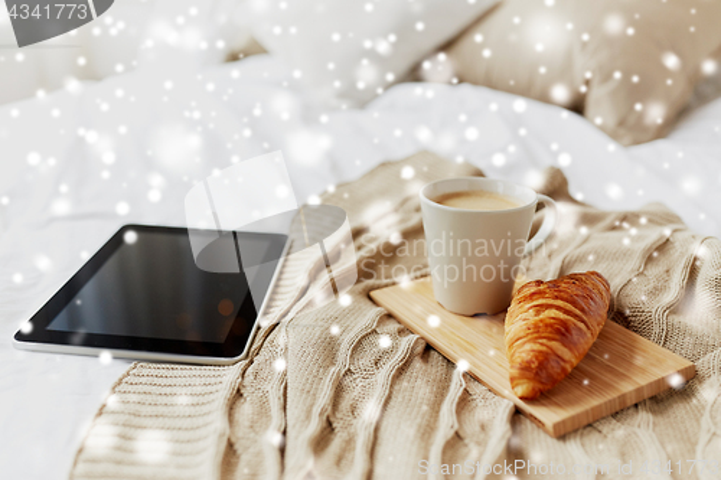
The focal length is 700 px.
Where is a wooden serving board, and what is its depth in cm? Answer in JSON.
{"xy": [576, 394], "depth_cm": 45.3}
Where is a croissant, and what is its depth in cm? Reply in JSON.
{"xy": [553, 329], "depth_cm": 45.9}
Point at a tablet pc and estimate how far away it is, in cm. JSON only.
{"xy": [157, 300], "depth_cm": 57.0}
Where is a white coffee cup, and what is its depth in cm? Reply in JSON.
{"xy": [480, 242], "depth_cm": 52.5}
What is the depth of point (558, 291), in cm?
49.3
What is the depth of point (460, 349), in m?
0.51
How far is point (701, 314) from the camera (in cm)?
53.7
